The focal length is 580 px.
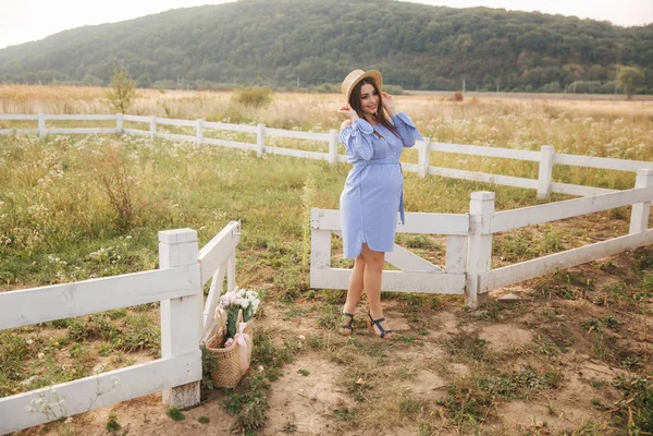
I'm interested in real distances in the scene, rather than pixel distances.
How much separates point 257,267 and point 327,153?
774 cm

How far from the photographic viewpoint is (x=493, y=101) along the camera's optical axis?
2858cm

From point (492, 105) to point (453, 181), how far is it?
14.8 meters

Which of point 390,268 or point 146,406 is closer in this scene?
point 146,406

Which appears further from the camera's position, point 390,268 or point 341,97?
point 341,97

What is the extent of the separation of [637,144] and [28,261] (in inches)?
486

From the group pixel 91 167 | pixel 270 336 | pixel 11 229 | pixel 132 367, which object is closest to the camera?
pixel 132 367

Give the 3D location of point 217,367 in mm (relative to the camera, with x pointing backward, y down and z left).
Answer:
(-3699, 954, 698)

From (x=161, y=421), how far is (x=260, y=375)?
683mm

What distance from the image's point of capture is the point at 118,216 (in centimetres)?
745

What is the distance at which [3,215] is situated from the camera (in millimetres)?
6676

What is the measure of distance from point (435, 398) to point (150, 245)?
4.28 metres

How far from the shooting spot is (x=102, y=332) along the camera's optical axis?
15.1 ft

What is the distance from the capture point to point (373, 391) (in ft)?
12.3

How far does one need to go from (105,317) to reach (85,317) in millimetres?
164

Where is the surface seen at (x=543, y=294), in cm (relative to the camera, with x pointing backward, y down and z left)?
(-564, 75, -211)

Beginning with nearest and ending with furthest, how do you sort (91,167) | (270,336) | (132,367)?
1. (132,367)
2. (270,336)
3. (91,167)

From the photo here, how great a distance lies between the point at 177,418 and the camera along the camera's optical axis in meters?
3.39

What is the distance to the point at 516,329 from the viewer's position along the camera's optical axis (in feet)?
15.8

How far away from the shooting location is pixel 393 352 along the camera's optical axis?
439 centimetres

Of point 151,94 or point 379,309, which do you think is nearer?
point 379,309

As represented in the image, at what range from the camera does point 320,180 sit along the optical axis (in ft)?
36.4

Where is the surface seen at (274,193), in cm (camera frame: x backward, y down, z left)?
(-986, -42, 88)
